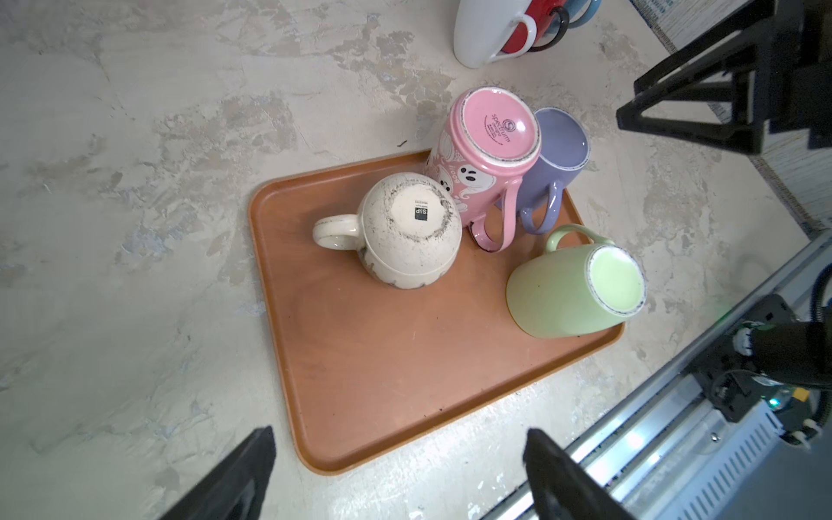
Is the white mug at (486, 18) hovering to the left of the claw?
No.
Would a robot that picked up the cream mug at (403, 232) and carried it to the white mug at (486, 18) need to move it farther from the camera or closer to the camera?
Farther.
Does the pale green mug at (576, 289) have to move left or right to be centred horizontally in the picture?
Left.
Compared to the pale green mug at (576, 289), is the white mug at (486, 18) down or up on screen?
Up.
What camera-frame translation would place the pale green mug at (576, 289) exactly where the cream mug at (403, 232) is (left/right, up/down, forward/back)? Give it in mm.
Left 146mm; up 45mm; back 10mm.
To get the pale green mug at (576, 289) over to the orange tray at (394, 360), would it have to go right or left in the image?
Left.
